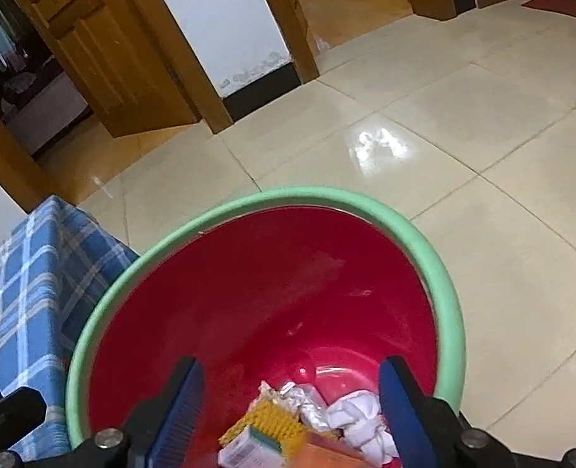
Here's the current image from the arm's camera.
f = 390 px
Estimate, in the real 3D scene, the distance from the white carton seen at (247,458) to the blue plaid cloth seen at (17,307). Answer in meters.
Answer: 0.265
How far back from the lens is the blue plaid cloth seen at (17,307) in meters?
Answer: 0.297
what is distance of the spot at (242,271) to the camera
Answer in meters.
Answer: 0.316
From where this photo was taken, how far away is the white carton seen at (247,458) in meters?
Answer: 0.324
the spot at (463,81) further from lens than the spot at (67,91)
Answer: no
